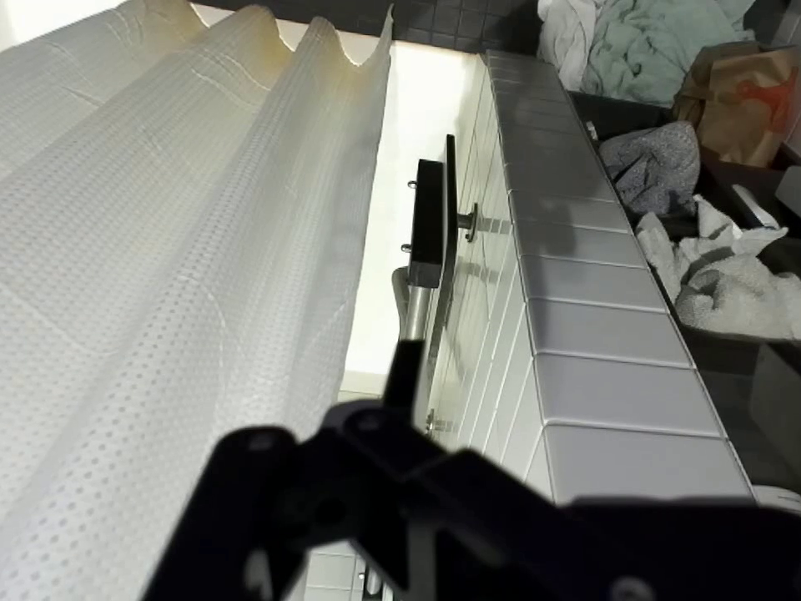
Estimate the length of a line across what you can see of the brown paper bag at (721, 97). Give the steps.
Real size ≈ 20.1 cm
Edges: (680, 90), (789, 109)
Size in pixels = √((789 − 680)² + (109 − 90)²) = 111 px
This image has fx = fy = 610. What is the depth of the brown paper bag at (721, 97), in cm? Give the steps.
Depth = focal length × real size / size in pixels = 610 × 20.1 / 111 = 110.5 cm
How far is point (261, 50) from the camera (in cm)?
109.2
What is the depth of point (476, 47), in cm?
124.6
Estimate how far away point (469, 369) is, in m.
0.724
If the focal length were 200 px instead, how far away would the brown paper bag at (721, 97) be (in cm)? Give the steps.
Depth = focal length × real size / size in pixels = 200 × 20.1 / 111 = 36.2 cm
